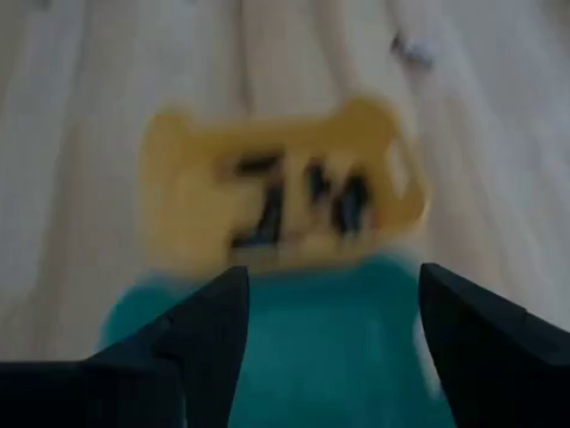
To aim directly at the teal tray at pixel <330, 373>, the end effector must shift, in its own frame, down.
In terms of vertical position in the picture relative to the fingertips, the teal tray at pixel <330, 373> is further down.
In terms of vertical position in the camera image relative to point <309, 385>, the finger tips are further up.
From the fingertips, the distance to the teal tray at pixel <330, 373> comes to 13.2 centimetres.
